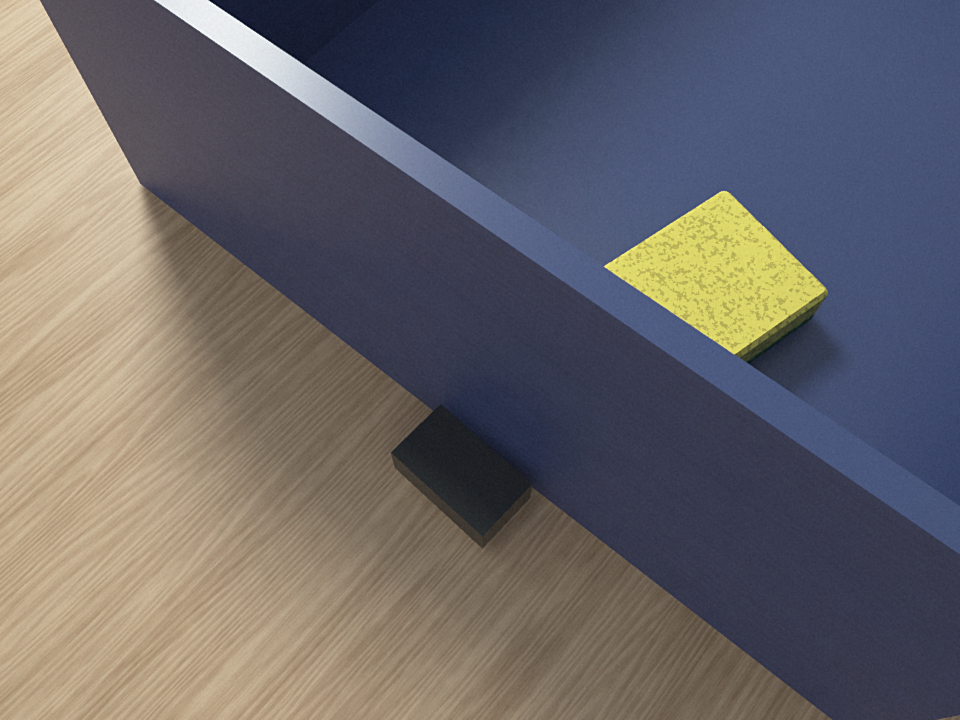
> Quick check: the block near (461, 475) wider than 2 cm? Return JSON.
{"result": true}
> What's the depth of the block near (461, 475) in this frame in centimetres? Return JSON.
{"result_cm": 37.5}
> What's the physical length of the block near (461, 475) in centimetres? Return JSON.
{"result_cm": 5.4}
